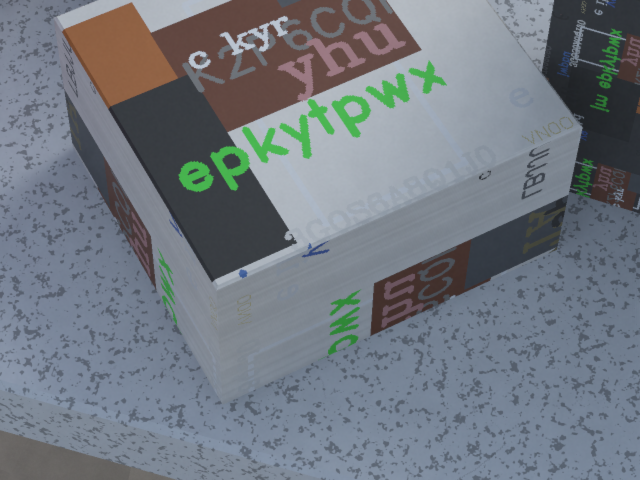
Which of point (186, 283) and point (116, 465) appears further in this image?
point (116, 465)

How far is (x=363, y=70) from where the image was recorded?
54.7 centimetres

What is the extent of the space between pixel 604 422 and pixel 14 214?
18.1 cm

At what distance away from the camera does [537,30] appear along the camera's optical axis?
24.99 inches

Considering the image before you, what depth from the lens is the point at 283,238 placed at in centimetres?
51.7

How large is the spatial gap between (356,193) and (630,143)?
92mm

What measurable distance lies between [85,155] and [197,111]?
0.221 feet

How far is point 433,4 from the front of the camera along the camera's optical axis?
1.837 ft

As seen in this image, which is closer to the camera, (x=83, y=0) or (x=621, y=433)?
(x=621, y=433)

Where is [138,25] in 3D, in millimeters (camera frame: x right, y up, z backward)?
(-50, 59, -554)

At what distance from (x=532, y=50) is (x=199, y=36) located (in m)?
0.13

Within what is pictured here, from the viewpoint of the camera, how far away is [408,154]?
1.746 feet

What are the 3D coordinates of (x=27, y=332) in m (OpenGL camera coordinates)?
(-0.083, -0.026, -0.573)

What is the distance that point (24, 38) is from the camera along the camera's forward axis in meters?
0.63

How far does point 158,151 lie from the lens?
0.53 meters

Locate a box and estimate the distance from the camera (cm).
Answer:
(313, 163), 53.0 cm

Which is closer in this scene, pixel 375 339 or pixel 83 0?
pixel 375 339

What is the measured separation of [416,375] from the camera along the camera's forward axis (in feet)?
1.86
